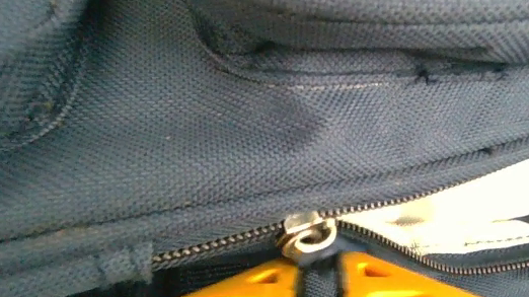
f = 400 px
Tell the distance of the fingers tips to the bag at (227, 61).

5.4 cm.

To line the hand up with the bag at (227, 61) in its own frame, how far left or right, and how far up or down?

2.1 cm to the left; 4.8 cm up.

